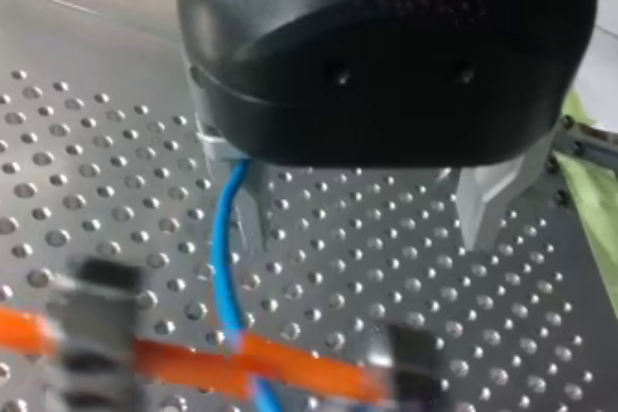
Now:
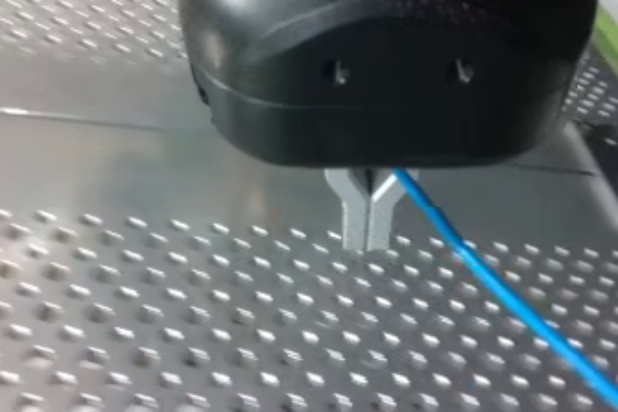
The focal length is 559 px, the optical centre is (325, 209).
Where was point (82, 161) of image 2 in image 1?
out of view
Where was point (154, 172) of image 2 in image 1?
out of view
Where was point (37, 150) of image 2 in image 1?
out of view
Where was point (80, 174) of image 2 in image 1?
out of view
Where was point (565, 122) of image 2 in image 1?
hidden
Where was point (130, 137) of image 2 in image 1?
out of view
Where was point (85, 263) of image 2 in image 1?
out of view
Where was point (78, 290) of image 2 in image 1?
out of view
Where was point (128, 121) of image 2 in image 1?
out of view
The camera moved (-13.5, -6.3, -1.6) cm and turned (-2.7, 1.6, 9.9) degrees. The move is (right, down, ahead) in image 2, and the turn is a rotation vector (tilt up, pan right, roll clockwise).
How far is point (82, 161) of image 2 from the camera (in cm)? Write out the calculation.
Match in image 1: out of view, so can't triangulate
Depth ≈ 29.2 cm
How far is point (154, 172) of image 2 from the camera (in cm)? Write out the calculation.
Match in image 1: out of view, so can't triangulate
Depth ≈ 29.9 cm
